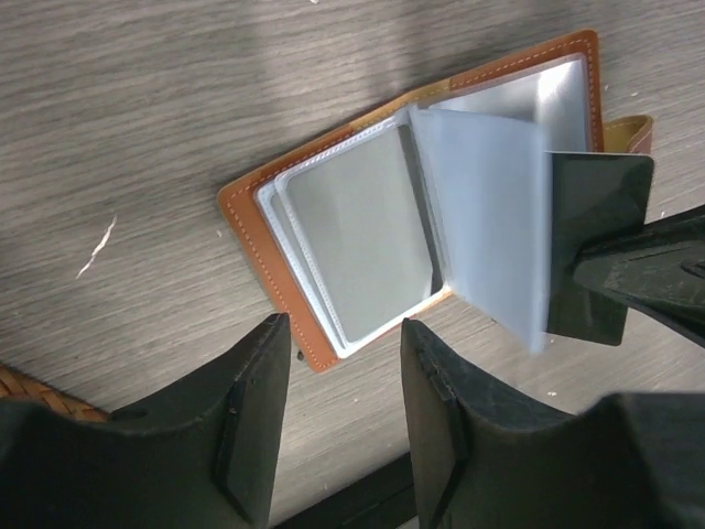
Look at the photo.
Guess how far the spot at pixel 534,28 is from the lens. I need it in centimetres. Reply in plain English.
=> About 19.9 centimeters.
Can you estimate how far the spot at pixel 534,28 is from the spot at pixel 486,110? I need it in centimetres. Reply in plain English.
=> 4.2 centimeters or so.
Between the spot at pixel 566,346 and the spot at pixel 481,495, which is further from where the shot was taken? Reply in plain English.
=> The more distant is the spot at pixel 566,346.
Check the photo: how much farther is the spot at pixel 486,110 than the spot at pixel 542,213? I need it in centimetres. Reply in plain English.
=> by 2.8 centimeters
The spot at pixel 289,465 and the spot at pixel 44,99: which one is nearer to the camera? Reply in plain English.
=> Pretty sure it's the spot at pixel 44,99.
